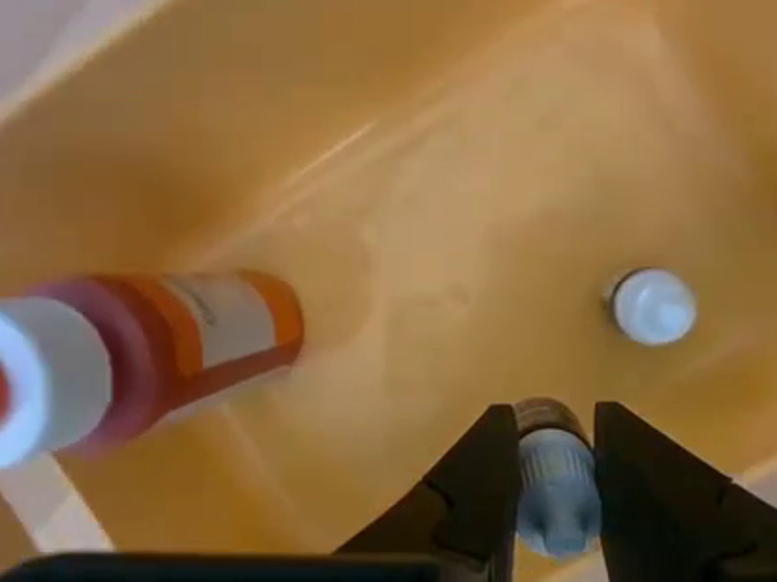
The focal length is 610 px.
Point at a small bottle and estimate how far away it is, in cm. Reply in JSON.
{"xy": [45, 372], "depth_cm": 9.4}
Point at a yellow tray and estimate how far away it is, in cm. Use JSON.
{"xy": [441, 147], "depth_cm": 17.7}
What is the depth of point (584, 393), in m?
0.181
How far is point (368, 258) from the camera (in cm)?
18.0
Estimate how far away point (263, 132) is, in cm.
16.2
